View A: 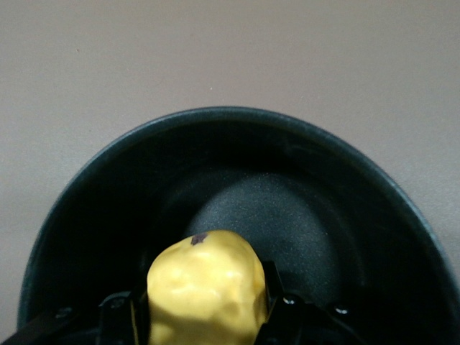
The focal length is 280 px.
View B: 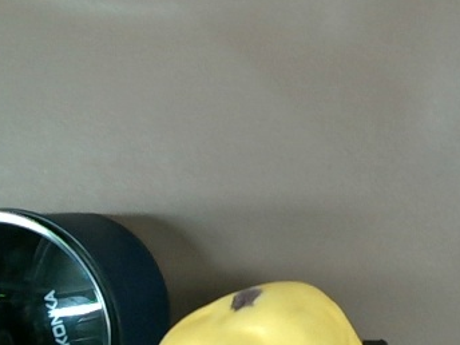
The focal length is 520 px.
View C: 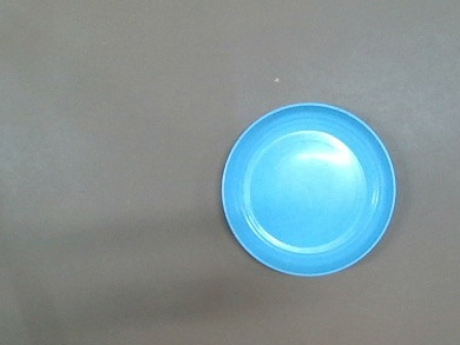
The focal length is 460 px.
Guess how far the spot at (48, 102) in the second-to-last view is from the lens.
approximately 18.0 in
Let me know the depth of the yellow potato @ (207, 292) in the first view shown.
approximately 4.5 in
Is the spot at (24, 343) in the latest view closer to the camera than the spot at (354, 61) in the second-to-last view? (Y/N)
N
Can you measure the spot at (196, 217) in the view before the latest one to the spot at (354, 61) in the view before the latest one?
approximately 6.6 in
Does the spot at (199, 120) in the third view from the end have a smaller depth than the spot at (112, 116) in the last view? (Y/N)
Y
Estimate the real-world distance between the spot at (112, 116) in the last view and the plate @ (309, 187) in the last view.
approximately 9.9 in
